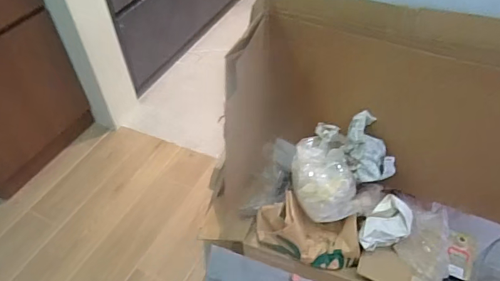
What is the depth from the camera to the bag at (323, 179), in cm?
117.2
